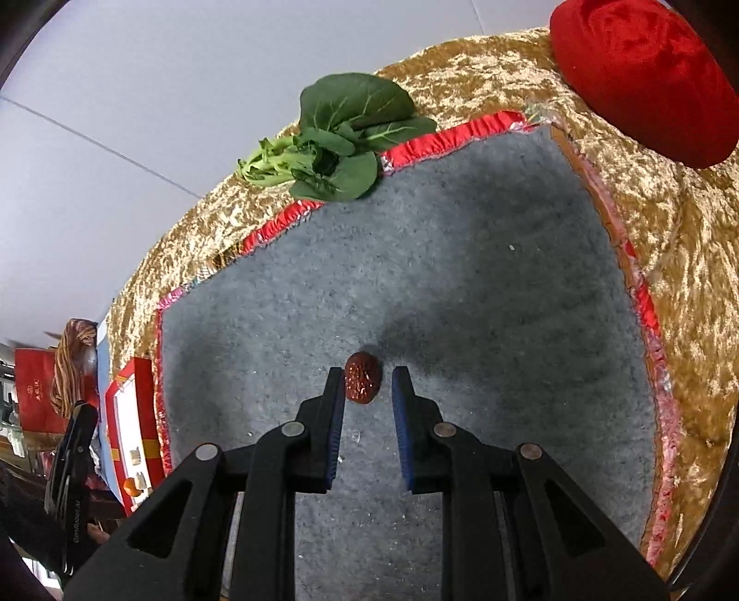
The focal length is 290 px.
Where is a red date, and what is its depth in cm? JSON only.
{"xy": [363, 377], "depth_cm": 14.5}
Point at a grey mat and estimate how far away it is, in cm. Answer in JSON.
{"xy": [462, 301], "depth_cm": 13.5}
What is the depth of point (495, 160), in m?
0.128
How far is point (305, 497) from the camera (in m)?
0.153
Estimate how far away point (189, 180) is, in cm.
27.6
